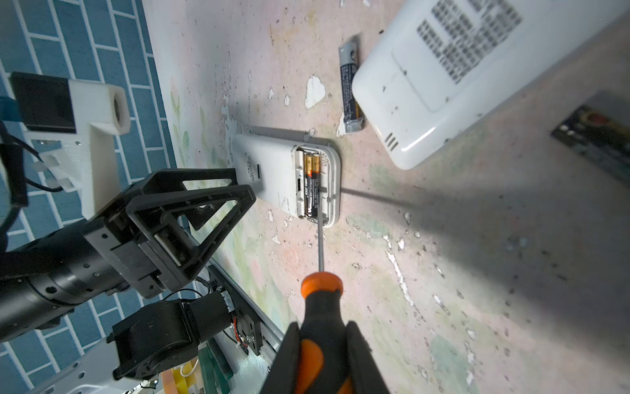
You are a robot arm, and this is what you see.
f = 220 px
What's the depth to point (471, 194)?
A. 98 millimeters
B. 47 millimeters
A.
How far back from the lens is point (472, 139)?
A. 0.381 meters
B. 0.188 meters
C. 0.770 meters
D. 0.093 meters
D.
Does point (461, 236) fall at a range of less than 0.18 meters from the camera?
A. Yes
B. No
A.
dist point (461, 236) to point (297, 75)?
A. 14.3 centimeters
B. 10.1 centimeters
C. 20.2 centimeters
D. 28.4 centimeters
A.
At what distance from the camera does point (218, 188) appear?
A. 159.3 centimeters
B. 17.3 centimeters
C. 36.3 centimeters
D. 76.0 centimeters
B.
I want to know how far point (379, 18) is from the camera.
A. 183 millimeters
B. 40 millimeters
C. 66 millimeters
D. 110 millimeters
D.
